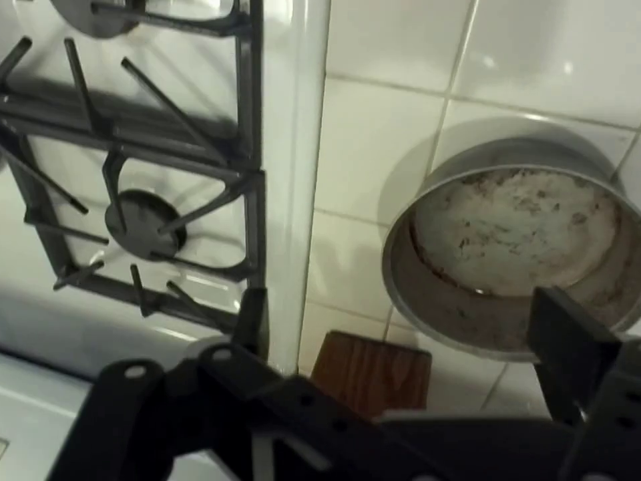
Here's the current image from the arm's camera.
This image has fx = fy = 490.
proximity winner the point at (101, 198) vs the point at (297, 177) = the point at (297, 177)
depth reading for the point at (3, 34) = 37.4 cm
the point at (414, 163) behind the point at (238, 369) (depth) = 23.5 cm
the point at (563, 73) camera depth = 28.3 cm
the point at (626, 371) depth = 10.5 cm
